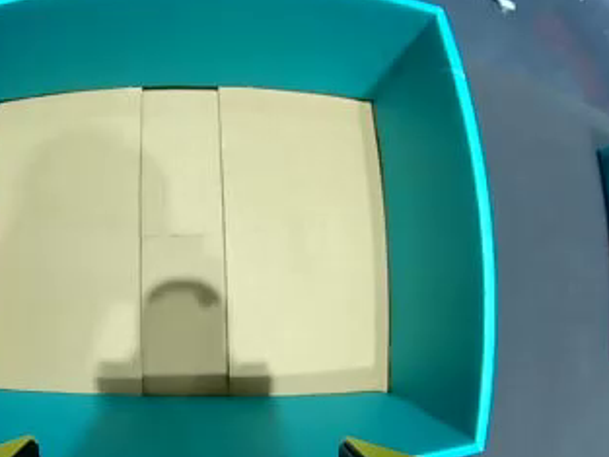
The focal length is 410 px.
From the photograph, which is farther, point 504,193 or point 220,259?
point 504,193

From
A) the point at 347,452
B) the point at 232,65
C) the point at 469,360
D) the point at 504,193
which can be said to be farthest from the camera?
the point at 504,193

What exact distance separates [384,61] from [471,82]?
175 millimetres

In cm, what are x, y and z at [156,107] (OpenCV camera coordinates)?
(-12.2, -10.8, 33.1)

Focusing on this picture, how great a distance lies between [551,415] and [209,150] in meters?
0.493

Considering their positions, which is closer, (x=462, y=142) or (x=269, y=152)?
(x=462, y=142)

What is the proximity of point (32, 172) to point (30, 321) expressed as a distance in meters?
0.130

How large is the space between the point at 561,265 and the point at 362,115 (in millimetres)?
303

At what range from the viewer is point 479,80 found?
440 millimetres

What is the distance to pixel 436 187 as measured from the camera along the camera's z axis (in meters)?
0.290

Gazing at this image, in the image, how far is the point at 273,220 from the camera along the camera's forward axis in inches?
13.48

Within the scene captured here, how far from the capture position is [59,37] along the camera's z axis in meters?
0.237

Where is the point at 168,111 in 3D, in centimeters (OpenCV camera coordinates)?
(-11.2, -10.4, 33.3)

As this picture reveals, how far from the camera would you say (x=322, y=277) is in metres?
0.347

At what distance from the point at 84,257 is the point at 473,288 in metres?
0.289

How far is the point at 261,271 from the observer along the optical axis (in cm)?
33.4

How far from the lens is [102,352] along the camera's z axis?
0.946 ft

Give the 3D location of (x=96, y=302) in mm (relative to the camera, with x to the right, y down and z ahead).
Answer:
(-164, 56, 294)

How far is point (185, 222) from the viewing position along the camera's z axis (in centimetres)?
32.3

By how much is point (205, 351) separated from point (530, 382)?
368 millimetres

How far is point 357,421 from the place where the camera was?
10.47 inches

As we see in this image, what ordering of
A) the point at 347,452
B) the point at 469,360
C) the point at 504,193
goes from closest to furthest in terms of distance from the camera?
the point at 347,452 → the point at 469,360 → the point at 504,193

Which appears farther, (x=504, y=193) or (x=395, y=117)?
(x=504, y=193)
